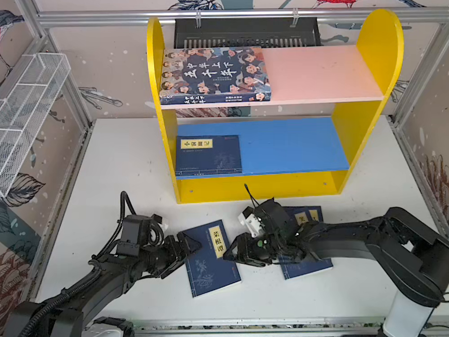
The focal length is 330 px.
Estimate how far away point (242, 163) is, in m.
0.917
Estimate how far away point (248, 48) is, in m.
0.781
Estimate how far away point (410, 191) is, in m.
1.039
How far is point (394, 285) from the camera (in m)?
0.501
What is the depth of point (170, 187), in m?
0.937
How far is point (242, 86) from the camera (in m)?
0.694
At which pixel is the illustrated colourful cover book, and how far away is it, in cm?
(191, 75), 71.6 cm
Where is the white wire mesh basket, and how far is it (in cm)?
(11, 120), 80.3 cm
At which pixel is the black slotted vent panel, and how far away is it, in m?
(189, 33), 0.931 m
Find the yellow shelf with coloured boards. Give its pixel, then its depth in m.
(301, 146), 0.964 m
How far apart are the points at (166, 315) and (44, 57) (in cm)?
77.1
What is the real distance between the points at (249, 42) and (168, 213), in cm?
59.9
